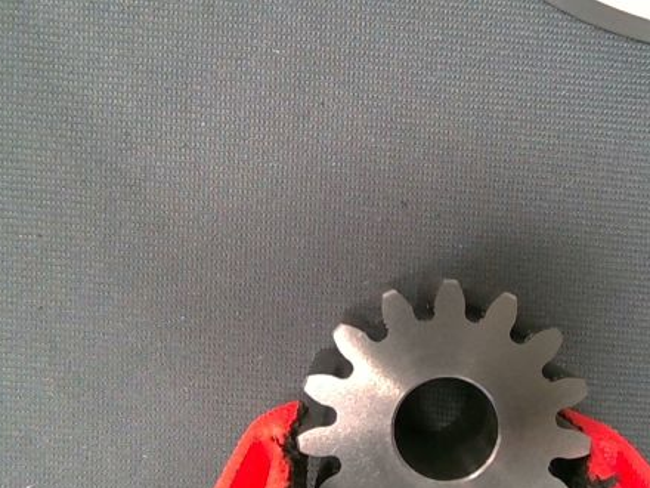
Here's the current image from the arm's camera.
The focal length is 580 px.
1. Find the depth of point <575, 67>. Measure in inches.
About 3.9 in.
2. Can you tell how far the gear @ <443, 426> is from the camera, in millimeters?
About 90 mm.
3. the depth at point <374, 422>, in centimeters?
8.1 cm.
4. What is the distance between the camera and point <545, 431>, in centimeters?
Looks like 7.9 cm.
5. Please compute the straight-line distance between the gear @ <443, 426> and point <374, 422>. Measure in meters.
About 0.016 m.
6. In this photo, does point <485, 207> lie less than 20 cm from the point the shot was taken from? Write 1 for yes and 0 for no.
1
